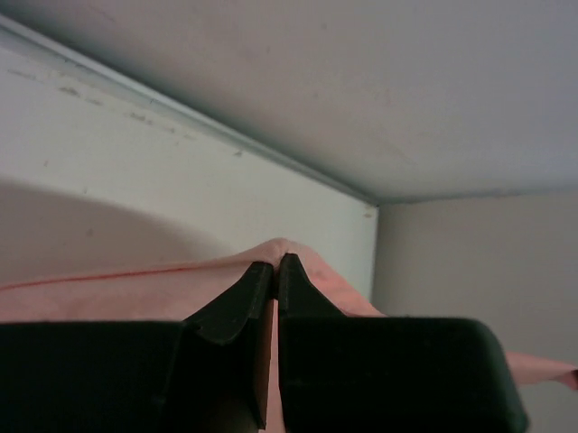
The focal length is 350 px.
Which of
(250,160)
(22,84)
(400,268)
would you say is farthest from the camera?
(400,268)

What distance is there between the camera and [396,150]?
575mm

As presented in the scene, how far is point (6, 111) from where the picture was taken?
0.326 meters

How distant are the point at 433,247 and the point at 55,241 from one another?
737 millimetres

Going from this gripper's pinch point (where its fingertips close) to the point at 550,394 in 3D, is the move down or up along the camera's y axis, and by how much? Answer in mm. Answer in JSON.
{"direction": "down", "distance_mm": 294}

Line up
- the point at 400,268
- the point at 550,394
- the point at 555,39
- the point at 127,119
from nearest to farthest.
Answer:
the point at 555,39 → the point at 127,119 → the point at 550,394 → the point at 400,268

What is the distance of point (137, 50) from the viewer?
1.261 ft

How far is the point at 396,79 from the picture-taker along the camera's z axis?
1.263ft

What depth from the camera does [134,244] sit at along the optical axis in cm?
41.3

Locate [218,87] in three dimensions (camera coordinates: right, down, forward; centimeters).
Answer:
(-9.2, -16.8, 44.3)

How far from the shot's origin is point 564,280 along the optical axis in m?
0.641

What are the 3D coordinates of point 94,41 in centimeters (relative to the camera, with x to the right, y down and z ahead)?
(-21.2, -19.4, 37.6)

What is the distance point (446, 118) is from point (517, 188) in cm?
34.2

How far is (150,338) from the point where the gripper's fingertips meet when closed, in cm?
11.7

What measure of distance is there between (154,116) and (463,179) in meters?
0.558

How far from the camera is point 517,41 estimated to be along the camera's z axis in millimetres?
309

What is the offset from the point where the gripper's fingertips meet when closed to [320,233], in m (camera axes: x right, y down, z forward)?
(0.061, 0.006, 0.533)

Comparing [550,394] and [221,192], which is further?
[550,394]

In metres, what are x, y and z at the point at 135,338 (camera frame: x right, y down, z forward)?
(-0.015, 0.011, 0.033)

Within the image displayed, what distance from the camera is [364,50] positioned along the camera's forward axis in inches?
13.54

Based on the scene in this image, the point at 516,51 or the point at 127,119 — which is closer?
the point at 516,51

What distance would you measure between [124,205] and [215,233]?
0.132m

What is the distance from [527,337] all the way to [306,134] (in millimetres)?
566

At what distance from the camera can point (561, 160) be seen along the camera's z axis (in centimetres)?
53.3

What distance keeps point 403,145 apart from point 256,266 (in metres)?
0.487

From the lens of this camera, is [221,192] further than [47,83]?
Yes

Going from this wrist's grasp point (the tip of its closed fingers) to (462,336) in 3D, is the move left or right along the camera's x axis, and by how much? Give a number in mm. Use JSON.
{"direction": "right", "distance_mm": 22}
